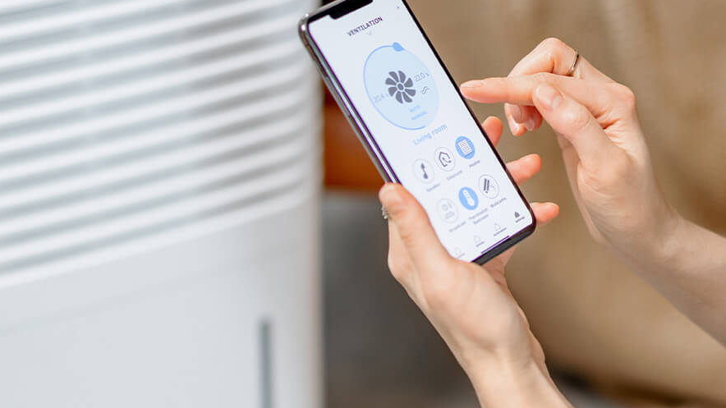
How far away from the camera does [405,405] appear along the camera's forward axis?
1.59 meters

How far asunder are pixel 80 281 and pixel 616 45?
1.81 feet

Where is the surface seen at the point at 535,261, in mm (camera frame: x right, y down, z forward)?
(170, 56, 1451)

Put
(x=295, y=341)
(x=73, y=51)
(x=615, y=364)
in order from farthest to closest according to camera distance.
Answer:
(x=615, y=364), (x=295, y=341), (x=73, y=51)

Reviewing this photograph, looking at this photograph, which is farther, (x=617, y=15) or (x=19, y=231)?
(x=617, y=15)

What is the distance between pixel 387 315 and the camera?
1.74 metres

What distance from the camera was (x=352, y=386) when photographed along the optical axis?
1624 mm

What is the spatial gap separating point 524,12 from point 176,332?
17.4 inches

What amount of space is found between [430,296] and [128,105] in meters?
0.36

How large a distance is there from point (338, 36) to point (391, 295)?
35.8 inches

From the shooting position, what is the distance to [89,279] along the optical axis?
109 centimetres

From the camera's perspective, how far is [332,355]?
65.9 inches

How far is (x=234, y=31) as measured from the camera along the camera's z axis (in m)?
1.06

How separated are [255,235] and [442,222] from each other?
1.02ft

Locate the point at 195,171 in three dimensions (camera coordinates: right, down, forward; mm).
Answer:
(-123, -24, 1096)

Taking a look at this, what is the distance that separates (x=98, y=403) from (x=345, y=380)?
1.69 feet

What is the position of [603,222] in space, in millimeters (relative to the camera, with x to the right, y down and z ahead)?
(140, 11, 863)

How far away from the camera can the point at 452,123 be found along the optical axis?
0.89 meters

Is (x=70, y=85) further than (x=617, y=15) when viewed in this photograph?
No

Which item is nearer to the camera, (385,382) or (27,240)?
(27,240)

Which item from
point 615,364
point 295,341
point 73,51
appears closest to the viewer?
point 73,51

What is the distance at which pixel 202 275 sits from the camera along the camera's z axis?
3.76ft

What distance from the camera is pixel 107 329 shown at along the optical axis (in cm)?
113
